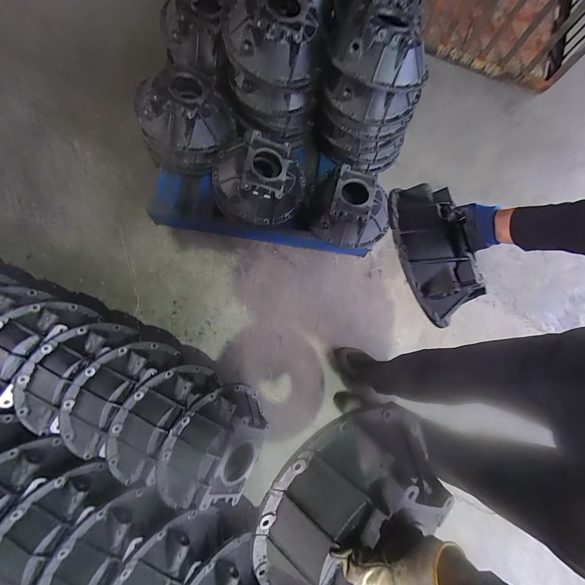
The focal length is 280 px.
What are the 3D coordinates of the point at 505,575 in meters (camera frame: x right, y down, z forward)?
(0.795, 1.055, 1.030)

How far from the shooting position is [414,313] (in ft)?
4.07

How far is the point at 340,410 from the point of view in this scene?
3.593 feet

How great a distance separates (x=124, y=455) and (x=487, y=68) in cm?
271.1

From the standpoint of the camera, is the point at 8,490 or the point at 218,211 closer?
the point at 8,490

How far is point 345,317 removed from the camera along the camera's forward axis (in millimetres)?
1246

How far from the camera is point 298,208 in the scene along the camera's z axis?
1.20 metres

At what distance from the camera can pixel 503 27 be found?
65.56 inches

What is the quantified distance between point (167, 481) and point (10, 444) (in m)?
0.48

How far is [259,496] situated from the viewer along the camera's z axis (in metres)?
1.01

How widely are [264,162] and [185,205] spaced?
1.214 feet

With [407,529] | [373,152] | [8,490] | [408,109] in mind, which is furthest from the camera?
[373,152]

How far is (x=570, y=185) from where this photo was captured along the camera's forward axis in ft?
5.25

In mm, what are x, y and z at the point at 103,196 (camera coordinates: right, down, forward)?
(-852, -432, 1247)

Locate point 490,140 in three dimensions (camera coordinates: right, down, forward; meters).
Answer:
(1.251, -0.965, 1.749)

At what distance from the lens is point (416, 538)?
1.331 ft

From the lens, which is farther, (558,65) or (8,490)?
(558,65)

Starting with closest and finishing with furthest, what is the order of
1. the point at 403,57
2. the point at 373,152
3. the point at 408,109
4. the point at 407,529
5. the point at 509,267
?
the point at 407,529 → the point at 403,57 → the point at 408,109 → the point at 373,152 → the point at 509,267

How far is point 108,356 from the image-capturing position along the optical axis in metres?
0.83

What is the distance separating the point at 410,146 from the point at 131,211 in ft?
5.21

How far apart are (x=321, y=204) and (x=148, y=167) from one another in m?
0.83

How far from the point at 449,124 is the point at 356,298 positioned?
1.37 m
